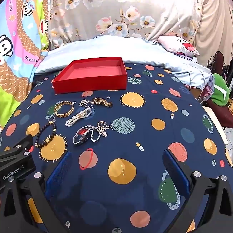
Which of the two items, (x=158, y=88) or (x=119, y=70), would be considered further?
(x=119, y=70)

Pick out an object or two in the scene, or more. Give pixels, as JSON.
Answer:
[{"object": "silver chain watch", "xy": [86, 135]}]

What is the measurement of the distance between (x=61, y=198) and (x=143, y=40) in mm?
1414

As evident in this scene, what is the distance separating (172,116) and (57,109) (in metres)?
0.312

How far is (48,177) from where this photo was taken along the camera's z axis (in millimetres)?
66

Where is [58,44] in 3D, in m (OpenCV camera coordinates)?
(-0.699, -0.871, 0.988)

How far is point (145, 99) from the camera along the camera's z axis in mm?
312

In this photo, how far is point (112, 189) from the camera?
148 mm

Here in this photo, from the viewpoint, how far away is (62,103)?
29.9 cm

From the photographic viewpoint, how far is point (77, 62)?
0.482 meters

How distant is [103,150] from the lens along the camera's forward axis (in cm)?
20.0

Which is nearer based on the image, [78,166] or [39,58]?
[78,166]

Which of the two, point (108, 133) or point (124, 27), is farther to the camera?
point (124, 27)

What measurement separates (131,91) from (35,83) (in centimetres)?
56.0

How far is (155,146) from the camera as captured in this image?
0.669 feet

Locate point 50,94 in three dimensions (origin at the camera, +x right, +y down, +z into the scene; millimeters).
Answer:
(-237, -82, 345)

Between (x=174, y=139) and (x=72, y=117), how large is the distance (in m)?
0.237

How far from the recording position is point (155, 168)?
0.559 feet
